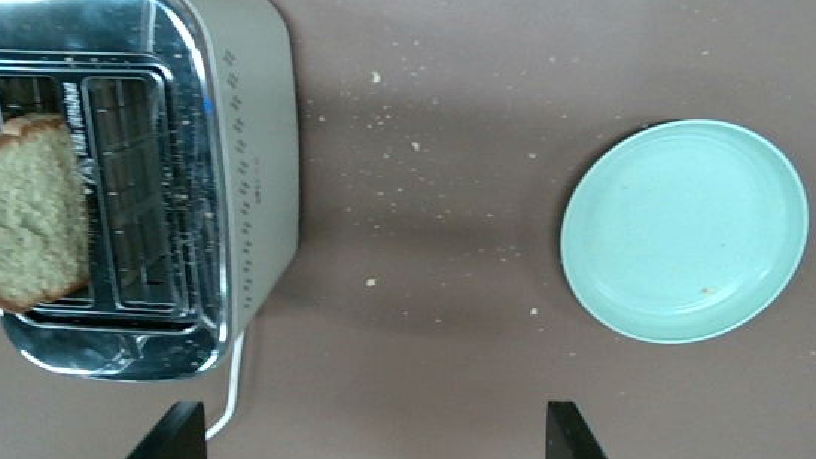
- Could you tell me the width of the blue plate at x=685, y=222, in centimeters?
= 19.9
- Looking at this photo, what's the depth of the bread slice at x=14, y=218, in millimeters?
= 311
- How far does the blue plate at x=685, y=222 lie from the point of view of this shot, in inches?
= 19.3
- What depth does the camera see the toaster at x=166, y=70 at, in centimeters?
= 30.3
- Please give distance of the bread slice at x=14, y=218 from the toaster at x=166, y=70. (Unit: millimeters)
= 117
